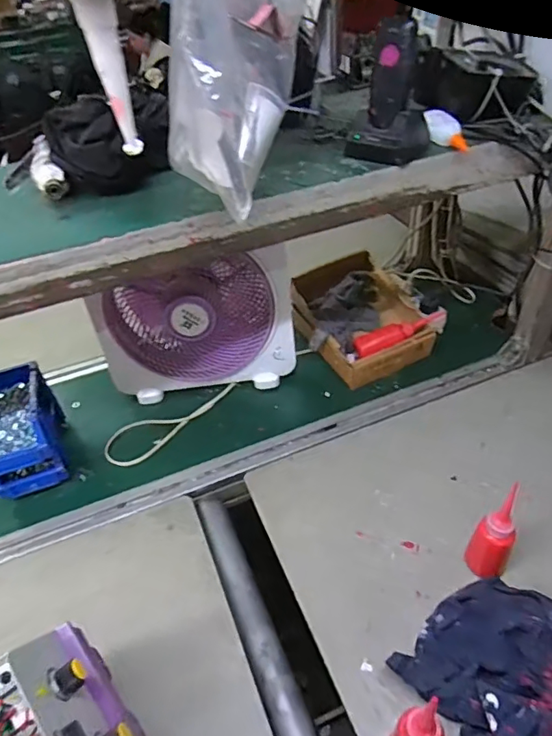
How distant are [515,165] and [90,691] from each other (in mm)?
757

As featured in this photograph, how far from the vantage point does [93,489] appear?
801 mm

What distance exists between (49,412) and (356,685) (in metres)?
0.590

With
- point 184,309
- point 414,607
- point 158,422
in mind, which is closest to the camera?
point 414,607

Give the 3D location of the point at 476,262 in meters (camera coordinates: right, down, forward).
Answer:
(0.459, -0.241, 1.187)

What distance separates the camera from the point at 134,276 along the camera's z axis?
58.0cm

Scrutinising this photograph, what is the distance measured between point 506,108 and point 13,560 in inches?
34.40

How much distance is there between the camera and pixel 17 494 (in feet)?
2.552

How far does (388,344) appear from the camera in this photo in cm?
89.7

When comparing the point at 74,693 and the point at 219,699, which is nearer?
the point at 74,693

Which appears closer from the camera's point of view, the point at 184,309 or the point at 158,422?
the point at 184,309

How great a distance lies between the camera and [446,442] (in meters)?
0.801

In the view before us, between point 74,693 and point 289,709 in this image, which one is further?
point 289,709

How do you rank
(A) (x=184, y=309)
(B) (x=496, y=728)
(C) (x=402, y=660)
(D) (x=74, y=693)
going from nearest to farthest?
(D) (x=74, y=693), (B) (x=496, y=728), (C) (x=402, y=660), (A) (x=184, y=309)

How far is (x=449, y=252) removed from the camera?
42.46 inches

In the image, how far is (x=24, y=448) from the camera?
0.744 m

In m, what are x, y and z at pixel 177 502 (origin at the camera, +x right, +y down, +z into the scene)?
(-0.147, 0.201, 0.774)

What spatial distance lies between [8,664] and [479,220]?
3.712 feet

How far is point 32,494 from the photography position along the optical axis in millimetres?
788

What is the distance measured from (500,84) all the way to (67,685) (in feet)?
2.518

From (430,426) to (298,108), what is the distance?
0.514 metres

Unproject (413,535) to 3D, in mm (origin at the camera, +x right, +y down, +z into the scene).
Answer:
(185, 226, 699)

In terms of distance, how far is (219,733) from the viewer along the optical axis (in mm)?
555
